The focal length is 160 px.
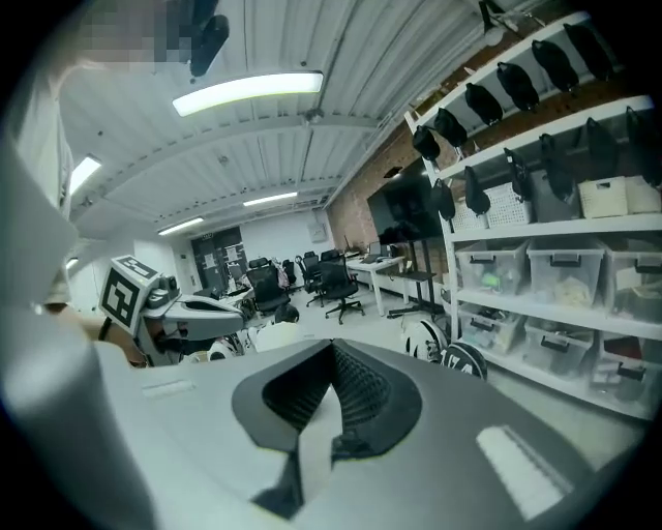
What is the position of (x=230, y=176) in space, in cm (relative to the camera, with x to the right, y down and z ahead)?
(-192.1, -162.1, 237.4)

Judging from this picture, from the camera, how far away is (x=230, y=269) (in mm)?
3013

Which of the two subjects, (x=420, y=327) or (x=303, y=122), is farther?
(x=303, y=122)

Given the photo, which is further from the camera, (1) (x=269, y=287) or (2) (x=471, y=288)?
(1) (x=269, y=287)

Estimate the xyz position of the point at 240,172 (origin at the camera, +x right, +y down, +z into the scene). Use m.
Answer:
(-1.703, -1.675, 2.379)

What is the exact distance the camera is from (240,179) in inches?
103.30

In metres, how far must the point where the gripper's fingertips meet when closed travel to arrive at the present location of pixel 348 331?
2.09

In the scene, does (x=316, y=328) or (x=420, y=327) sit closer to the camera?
(x=420, y=327)

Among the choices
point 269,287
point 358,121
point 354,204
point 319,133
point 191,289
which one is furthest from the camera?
point 191,289

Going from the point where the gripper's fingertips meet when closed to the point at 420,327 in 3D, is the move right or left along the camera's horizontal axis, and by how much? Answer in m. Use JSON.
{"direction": "right", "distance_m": 0.656}

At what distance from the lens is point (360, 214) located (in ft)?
10.59

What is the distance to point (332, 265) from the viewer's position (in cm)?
269.3

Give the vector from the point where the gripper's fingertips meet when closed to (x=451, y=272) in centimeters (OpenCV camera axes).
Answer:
(85.7, 1.6, 84.9)

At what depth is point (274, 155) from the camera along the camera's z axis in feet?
7.37

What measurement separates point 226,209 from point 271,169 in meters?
1.99

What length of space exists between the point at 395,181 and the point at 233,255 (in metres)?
4.91

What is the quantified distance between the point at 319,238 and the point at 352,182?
2.19 m

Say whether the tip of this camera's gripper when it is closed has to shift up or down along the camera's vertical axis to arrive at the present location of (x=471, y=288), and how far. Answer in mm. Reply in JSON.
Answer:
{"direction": "down", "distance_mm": 125}

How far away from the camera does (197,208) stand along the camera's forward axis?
287.6 cm

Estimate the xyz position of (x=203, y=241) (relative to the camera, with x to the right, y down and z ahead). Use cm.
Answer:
(-422.6, -69.9, 418.2)

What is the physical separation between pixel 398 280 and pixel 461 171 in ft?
6.80

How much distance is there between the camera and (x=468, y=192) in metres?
0.64

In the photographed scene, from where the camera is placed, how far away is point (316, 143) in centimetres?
218.1

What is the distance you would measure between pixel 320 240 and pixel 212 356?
4.14 meters

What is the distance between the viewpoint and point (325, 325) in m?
2.31

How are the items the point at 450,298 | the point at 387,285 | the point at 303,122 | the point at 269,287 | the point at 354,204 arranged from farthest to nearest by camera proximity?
the point at 354,204
the point at 387,285
the point at 269,287
the point at 303,122
the point at 450,298

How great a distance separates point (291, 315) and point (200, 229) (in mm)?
4791
